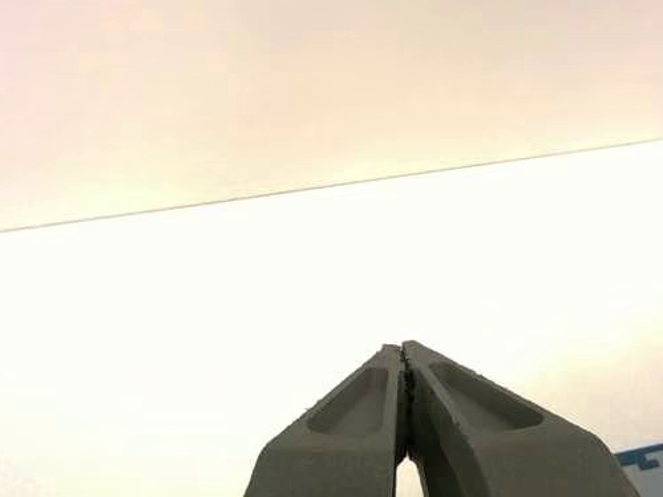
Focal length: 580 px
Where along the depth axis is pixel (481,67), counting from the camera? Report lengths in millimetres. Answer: 586 mm.
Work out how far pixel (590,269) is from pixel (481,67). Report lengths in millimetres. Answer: 242 mm.
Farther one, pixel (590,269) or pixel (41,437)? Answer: Pixel (590,269).
